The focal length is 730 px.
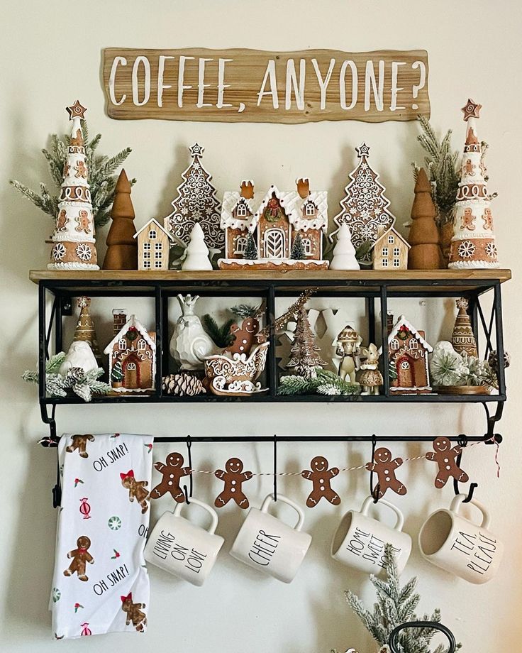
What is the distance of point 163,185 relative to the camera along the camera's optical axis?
1644 mm

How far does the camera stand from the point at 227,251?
152 cm

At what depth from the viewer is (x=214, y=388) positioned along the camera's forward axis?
1.45 m

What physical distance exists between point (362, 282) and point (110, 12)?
856 millimetres

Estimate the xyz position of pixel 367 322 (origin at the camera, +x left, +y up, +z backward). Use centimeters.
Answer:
(-24, 1, -162)

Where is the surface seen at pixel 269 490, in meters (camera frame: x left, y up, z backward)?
(-0.02, -0.36, -1.60)

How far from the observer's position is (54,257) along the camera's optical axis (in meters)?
1.47

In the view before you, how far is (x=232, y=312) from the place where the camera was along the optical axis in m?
1.61

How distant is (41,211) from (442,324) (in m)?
0.93

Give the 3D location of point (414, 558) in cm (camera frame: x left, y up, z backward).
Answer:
(-34, -51, -160)

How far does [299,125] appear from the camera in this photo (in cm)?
166

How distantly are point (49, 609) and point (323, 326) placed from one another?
0.85m

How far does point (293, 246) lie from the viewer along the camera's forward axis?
1510 millimetres

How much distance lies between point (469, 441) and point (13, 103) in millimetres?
1259

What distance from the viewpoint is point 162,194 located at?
164 centimetres

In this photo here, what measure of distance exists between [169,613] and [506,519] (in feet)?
2.51

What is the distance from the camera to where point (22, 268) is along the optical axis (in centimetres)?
163

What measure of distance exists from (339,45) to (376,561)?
3.74 feet
